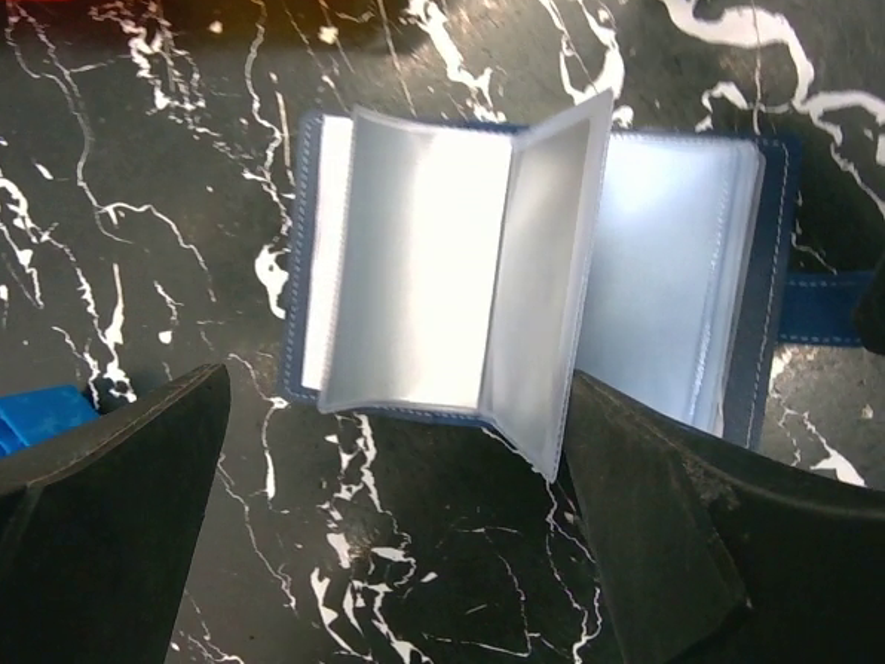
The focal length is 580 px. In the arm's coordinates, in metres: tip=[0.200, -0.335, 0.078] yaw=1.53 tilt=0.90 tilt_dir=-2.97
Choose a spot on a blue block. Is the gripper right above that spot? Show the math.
Blue block: at (15, 422)
Spot straight below the gripper: (432, 364)
Error right in the picture ≈ -0.151 m
Error up in the picture ≈ -0.024 m
Picture right, in the arm's axes = (cos(yaw), sin(yaw)) = (cos(1.53), sin(1.53)) = (0.041, 0.999)
Picture up, in the arm's axes = (-sin(yaw), cos(yaw)) = (-0.999, 0.041)
Move = error right × picture right + error up × picture up = -0.151 × (0.041, 0.999) + (-0.024) × (-0.999, 0.041) = (0.018, -0.152) m
Goal = tip + move = (0.200, -0.335) + (0.018, -0.152) = (0.218, -0.487) m
Distance to move = √(0.018² + (-0.152)²) = 0.153 m
Lined up (within 0.02 m)? 0.153 ≥ 0.02, so no
